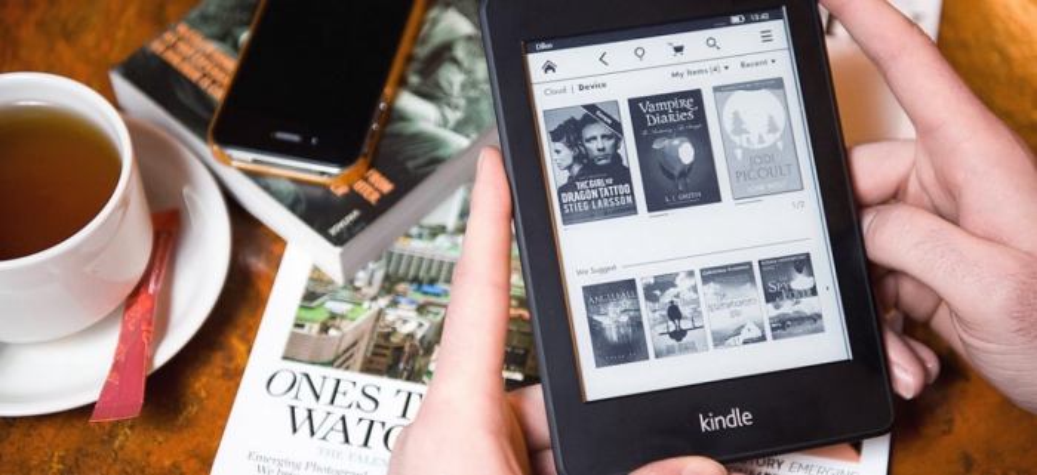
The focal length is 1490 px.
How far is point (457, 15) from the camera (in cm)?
58.9
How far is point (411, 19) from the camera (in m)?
0.576
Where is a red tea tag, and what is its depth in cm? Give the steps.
Position in the image: (137, 330)
Edges: (113, 419), (169, 210)
Span in the image = √((169 - 113)² + (419 - 210)²) = 216 px
Actual span ≈ 7.5 cm
Distance = focal length × actual span / span in the image = 1490 × 7.5 / 216 = 51.7 cm
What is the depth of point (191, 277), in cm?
54.1
